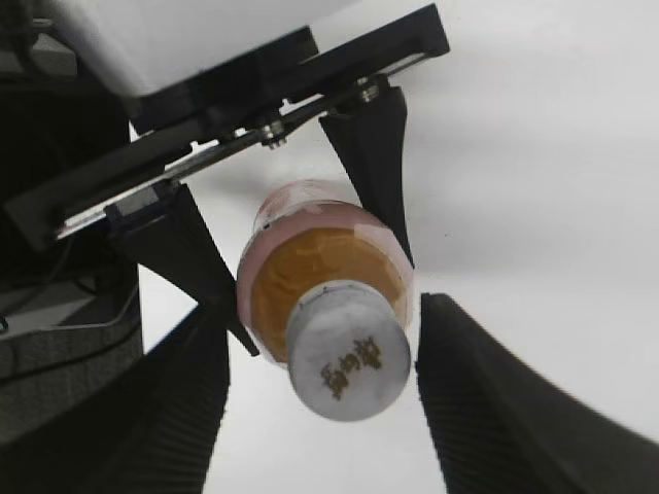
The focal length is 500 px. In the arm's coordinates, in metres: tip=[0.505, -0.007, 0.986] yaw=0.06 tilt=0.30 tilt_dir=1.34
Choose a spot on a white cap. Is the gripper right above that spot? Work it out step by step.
White cap: pixel (349, 360)
Going straight down, the gripper lands at: (327, 334)
Gap right in the picture ~ 0.004 m
Gap up in the picture ~ -0.002 m
Picture right, in the arm's axes = (cos(yaw), sin(yaw)) = (cos(0.06), sin(0.06)) = (0.998, 0.060)
Picture up, in the arm's axes = (-sin(yaw), cos(yaw)) = (-0.060, 0.998)
Move = gap right * picture right + gap up * picture up = 0.004 * (0.998, 0.060) + (-0.002) * (-0.060, 0.998) = (0.004, -0.002) m
Target = tip + move = (0.505, -0.007) + (0.004, -0.002) = (0.509, -0.009) m
Length of the move = sqrt(0.004**2 + (-0.002)**2) = 0.004 m
Lined up (within 0.02 m)? 0.004 < 0.02, so yes
